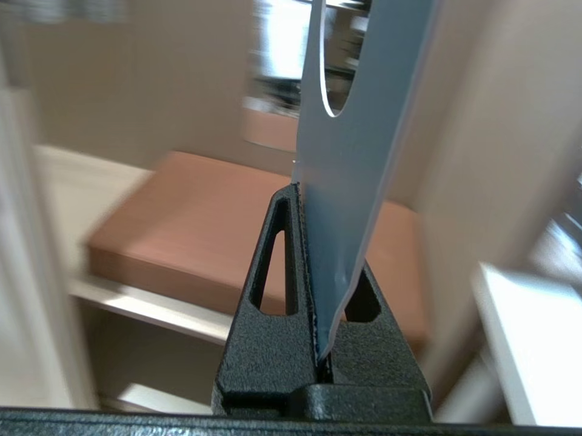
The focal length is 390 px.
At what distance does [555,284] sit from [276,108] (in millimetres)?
661

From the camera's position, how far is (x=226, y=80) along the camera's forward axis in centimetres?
91.6

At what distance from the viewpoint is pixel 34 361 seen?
2.249 feet

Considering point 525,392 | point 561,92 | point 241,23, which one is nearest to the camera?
point 525,392

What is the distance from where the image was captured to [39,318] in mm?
608

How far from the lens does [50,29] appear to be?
905 millimetres

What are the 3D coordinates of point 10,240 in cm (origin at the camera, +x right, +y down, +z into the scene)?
(-39.6, 3.1, 51.7)

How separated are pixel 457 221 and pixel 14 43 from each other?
2.289 ft

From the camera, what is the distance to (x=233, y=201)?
880mm

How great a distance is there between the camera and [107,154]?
1.09m

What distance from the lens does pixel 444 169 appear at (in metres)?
0.86

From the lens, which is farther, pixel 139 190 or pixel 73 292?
pixel 139 190

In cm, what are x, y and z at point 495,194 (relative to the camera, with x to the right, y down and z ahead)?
(29.4, -3.4, 58.1)

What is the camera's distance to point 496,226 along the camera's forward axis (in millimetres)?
552

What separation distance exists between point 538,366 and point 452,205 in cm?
38.4

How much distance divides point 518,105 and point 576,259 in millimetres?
228

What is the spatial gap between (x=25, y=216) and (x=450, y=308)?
25.26 inches

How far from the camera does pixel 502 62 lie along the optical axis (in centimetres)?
67.7

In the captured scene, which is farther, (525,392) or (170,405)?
(170,405)

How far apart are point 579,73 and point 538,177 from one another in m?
0.12

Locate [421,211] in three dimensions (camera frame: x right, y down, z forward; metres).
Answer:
(0.312, -0.017, 0.967)

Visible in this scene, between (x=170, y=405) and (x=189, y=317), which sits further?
(x=170, y=405)

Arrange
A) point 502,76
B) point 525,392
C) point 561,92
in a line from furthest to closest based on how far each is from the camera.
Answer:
point 502,76 → point 561,92 → point 525,392
